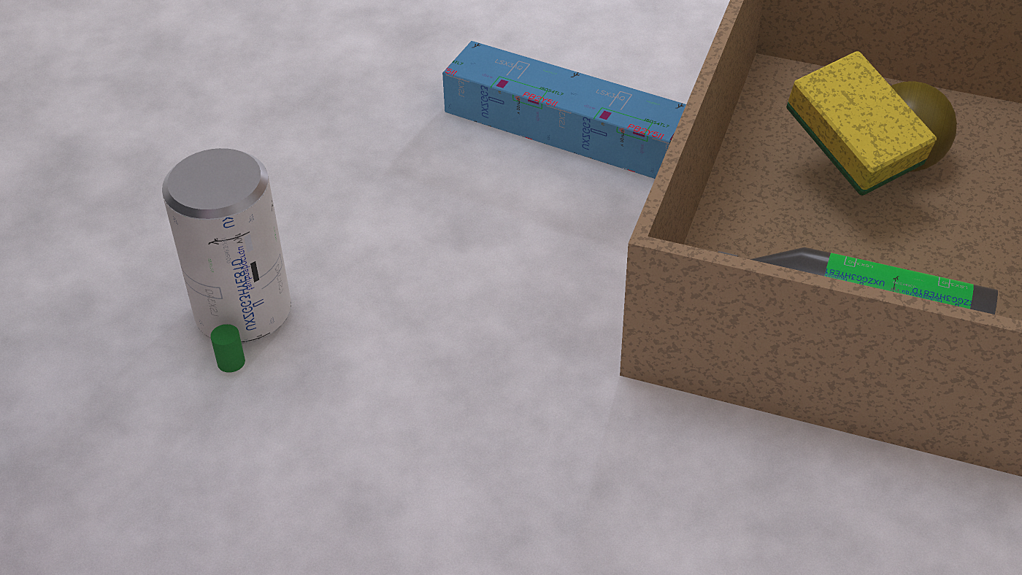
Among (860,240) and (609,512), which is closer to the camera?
(609,512)

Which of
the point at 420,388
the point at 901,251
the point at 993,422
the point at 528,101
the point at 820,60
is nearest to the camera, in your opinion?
the point at 993,422

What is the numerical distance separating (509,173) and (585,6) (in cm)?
22.9

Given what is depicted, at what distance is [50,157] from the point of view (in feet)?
3.536

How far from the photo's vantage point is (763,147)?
1.070 m

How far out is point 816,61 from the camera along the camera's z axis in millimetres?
1140

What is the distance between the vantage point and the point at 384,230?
1.015 meters

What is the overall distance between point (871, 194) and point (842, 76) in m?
0.096

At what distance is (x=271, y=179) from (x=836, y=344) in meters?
0.453

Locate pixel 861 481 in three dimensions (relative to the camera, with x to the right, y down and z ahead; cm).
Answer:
(21.3, 11.9, 85.2)

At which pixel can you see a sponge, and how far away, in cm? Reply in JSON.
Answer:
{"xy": [860, 122], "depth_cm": 96.8}

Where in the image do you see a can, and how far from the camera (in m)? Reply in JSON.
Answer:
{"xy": [228, 242], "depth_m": 0.868}

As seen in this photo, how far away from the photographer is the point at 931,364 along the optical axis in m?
0.814

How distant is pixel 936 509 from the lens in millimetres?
837

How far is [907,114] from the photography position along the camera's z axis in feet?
3.191

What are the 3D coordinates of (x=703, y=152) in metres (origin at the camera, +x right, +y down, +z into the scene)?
(0.135, -0.095, 0.984)

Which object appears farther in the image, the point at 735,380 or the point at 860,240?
the point at 860,240

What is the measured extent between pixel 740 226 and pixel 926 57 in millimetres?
233

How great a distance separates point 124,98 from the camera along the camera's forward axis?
112.8cm
